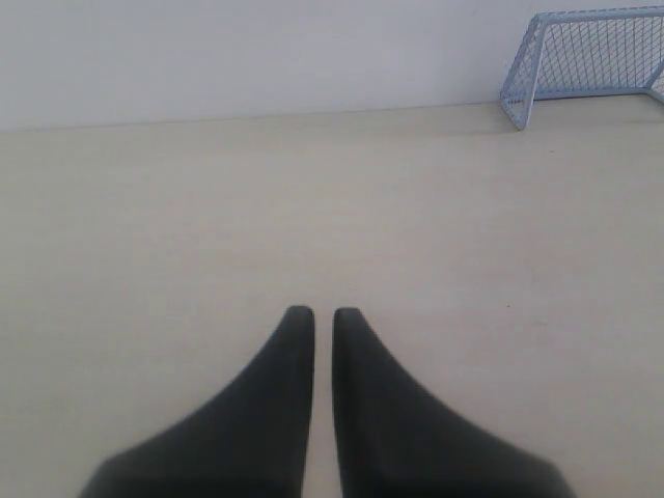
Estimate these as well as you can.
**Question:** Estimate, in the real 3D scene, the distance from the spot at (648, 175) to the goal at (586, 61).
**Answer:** Around 0.190 m.

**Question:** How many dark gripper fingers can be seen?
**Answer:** Two dark gripper fingers can be seen.

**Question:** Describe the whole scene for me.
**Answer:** A pale, mostly empty surface fills most of the view, with a plain light wall behind it. A small bluish goal with a net stands at the back right, partly cut off by the edge of the photo. Dark gripper fingers reach in from the bottom.

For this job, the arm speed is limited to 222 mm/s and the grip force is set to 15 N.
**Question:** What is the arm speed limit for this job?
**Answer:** The arm speed limit is 222 mm/s.

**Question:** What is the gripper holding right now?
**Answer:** The gripper isn't holding anything.

